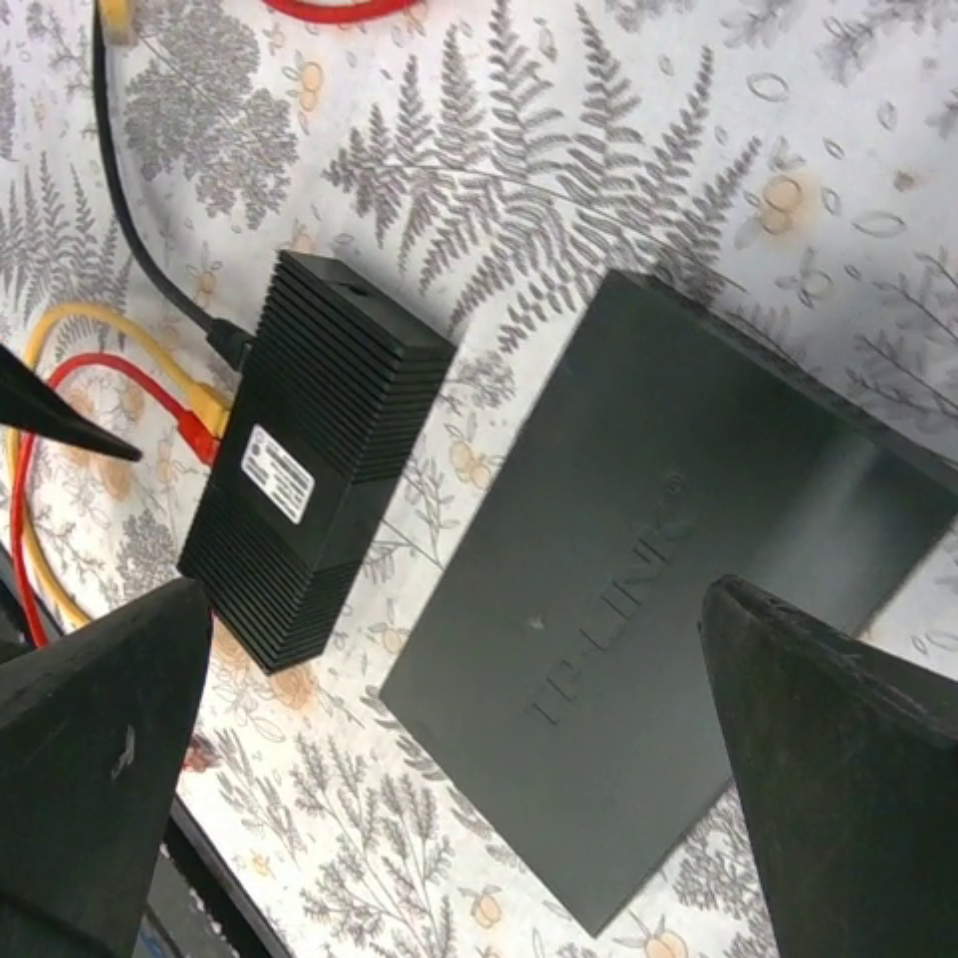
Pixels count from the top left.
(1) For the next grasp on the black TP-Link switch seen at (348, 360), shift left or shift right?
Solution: Left.
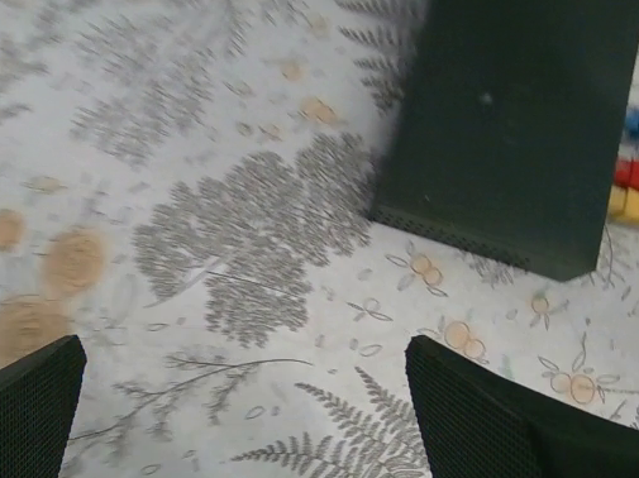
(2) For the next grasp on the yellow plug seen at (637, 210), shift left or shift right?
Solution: Right.
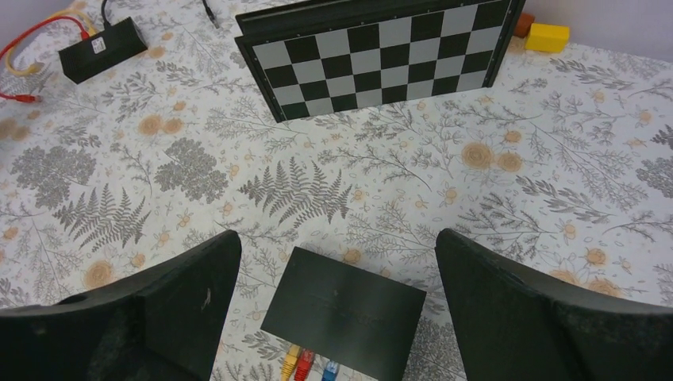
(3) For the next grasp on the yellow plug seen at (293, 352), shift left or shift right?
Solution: Left.
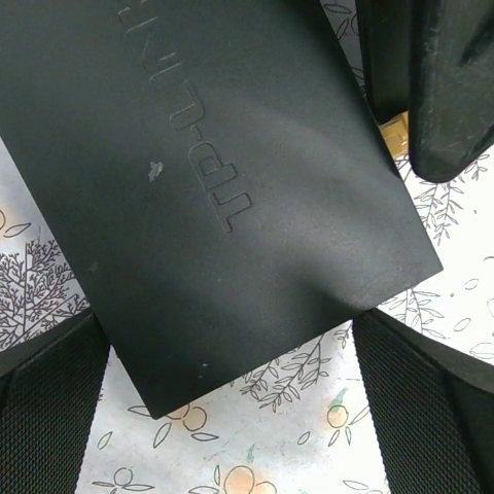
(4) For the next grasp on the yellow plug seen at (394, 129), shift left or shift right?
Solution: Right.
